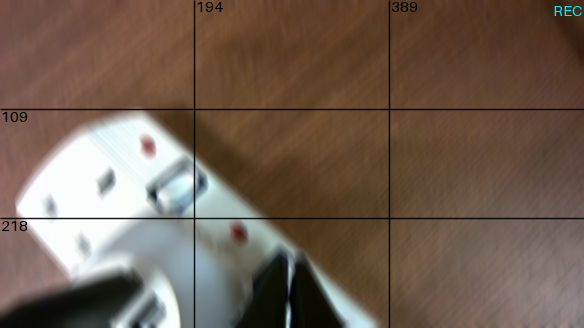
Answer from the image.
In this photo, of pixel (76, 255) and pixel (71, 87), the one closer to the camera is pixel (76, 255).
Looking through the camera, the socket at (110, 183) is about 4.7 inches away.
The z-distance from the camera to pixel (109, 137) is 5.0 inches.
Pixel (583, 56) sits 5.4 inches from the camera.
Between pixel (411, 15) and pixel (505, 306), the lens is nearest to pixel (505, 306).
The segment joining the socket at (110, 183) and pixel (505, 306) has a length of 6.6 inches.
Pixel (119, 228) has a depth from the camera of 4.6 inches.
